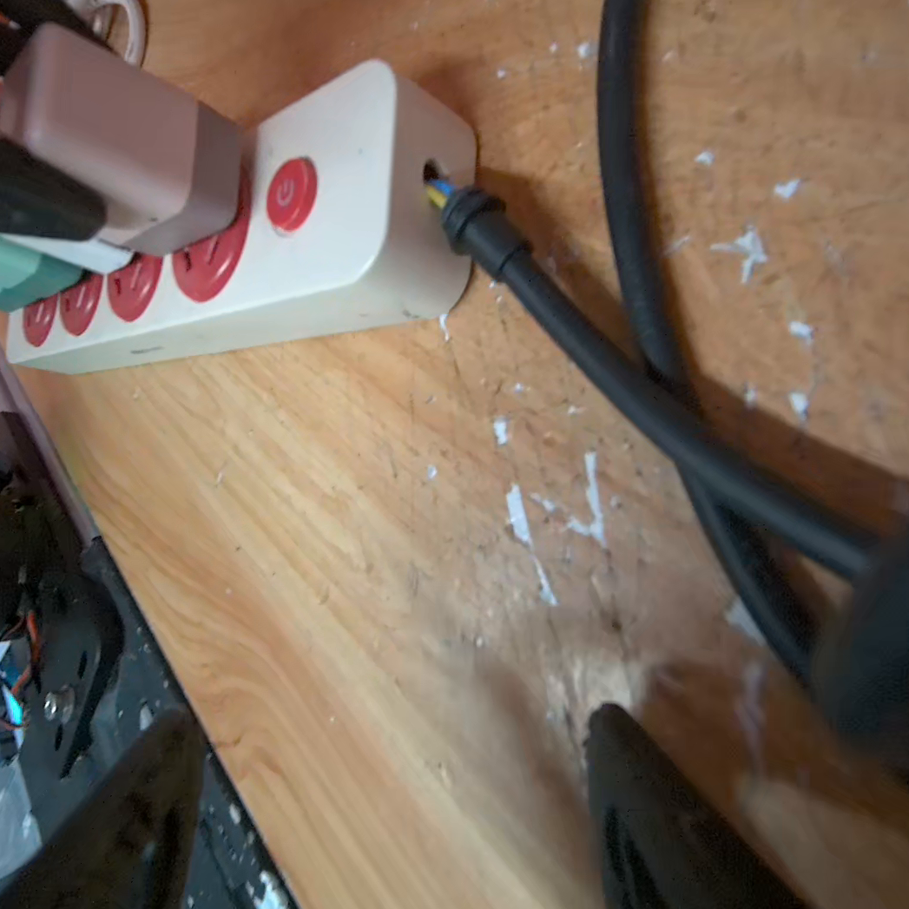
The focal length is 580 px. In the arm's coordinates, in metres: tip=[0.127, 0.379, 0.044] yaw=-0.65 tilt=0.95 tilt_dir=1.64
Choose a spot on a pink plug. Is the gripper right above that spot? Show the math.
Pink plug: at (115, 128)
Spot straight below the gripper: (496, 700)
Gap right in the image ≈ -0.041 m
Gap up in the image ≈ 0.104 m
Image right, in the arm's axes = (cos(yaw), sin(yaw)) = (cos(-0.65), sin(-0.65)) = (0.796, -0.605)
Image up, in the arm's axes = (-sin(yaw), cos(yaw)) = (0.605, 0.796)
Move = gap right × image right + gap up × image up = -0.041 × (0.796, -0.605) + 0.104 × (0.605, 0.796) = (0.030, 0.108) m
Goal = tip + move = (0.127, 0.379) + (0.030, 0.108) = (0.157, 0.487) m
Length of the move = √(0.030² + 0.108²) = 0.112 m
Lined up (within 0.02 m)? 0.112 ≥ 0.02, so no
